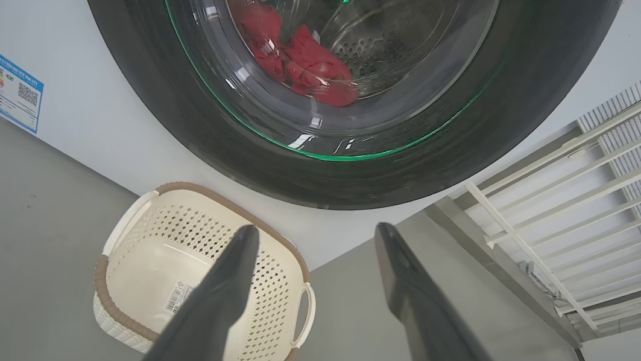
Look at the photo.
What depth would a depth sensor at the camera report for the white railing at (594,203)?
145.5 cm

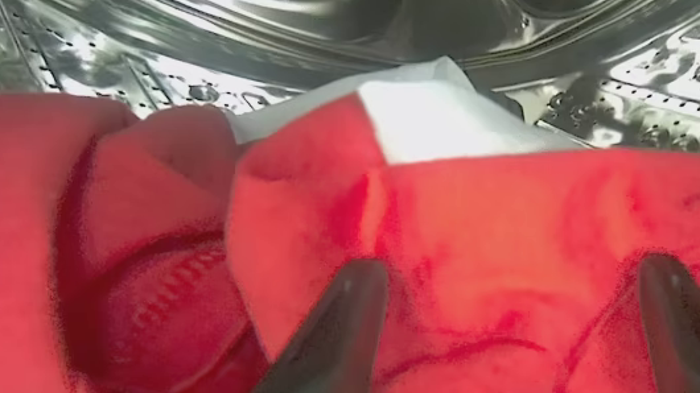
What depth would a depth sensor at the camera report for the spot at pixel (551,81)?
38.2 cm

